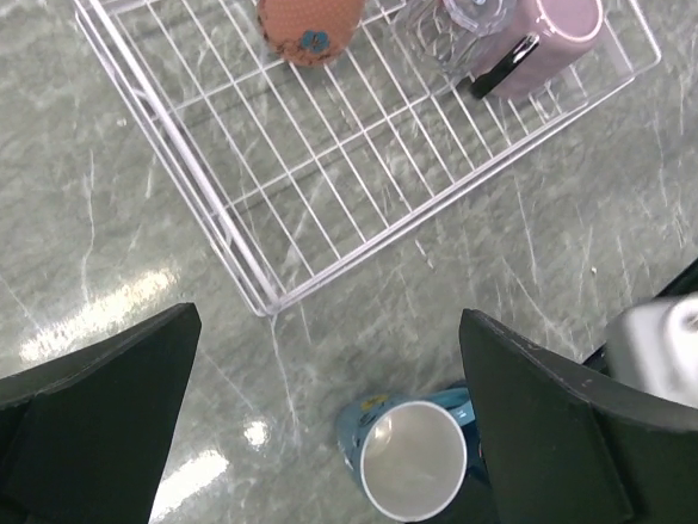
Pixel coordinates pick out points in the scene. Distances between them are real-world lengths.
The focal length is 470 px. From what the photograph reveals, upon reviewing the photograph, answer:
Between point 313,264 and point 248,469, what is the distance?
182 millimetres

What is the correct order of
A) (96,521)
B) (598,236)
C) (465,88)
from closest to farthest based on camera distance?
(96,521) < (465,88) < (598,236)

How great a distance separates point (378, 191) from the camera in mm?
453

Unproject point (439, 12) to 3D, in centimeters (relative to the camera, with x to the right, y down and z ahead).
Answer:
(6.9, -18.9, 35.2)

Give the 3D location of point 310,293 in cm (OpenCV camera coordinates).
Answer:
(-3.4, 2.8, 42.1)

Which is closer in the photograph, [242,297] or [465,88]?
[242,297]

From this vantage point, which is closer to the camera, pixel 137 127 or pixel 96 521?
pixel 96 521

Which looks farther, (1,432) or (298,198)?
(298,198)

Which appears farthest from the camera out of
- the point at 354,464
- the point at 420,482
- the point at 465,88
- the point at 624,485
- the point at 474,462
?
the point at 465,88

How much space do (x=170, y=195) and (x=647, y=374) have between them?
0.356 m

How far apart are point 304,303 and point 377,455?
150 millimetres

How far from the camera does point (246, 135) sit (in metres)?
0.418

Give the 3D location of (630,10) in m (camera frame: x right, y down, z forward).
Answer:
(0.361, -0.323, 0.594)

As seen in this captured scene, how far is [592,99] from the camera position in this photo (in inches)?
21.87

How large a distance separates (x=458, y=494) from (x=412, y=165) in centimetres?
32.1

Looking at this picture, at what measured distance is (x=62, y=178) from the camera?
0.367 metres

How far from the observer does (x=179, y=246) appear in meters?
0.390

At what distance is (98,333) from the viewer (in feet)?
1.193

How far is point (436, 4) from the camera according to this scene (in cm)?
35.1

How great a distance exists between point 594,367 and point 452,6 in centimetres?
39.7

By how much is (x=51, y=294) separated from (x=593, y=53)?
632 mm

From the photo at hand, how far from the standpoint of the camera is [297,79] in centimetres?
43.9

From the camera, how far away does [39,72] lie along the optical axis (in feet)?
1.216
